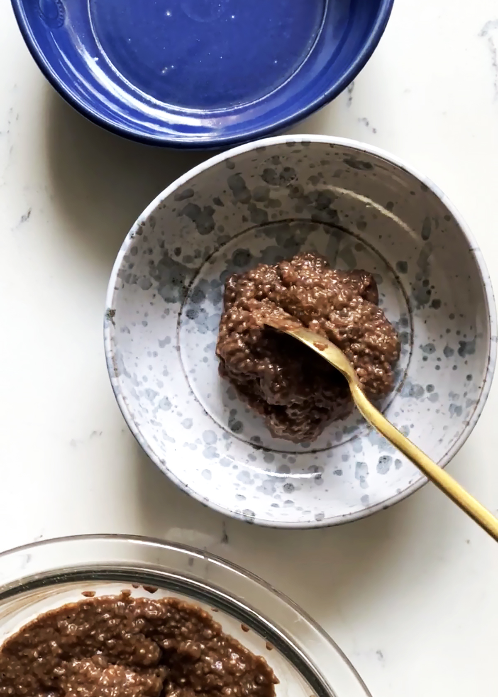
(1) Depth estimate for the scoop of chocolate pudding @ x=288, y=360, please. (Unit: cm)
Solution: 41.1 centimetres
(2) What's the camera depth reading for pixel x=167, y=235? (Unit: cm)
Solution: 42.6 centimetres
(3) distance from camera to pixel x=17, y=437? (Unit: cm)
Solution: 43.4 centimetres
(4) Say whether pixel x=352, y=153 is located less than 20 centimetres from the camera that shot this.
Solution: no
(5) What's the camera's distance to pixel x=58, y=395? (Unit: cm)
Solution: 43.4 centimetres
(6) how far away is pixel x=58, y=395 from the scoop of chocolate pudding @ x=288, y=360
(Unit: cm)
Solution: 9.7 centimetres
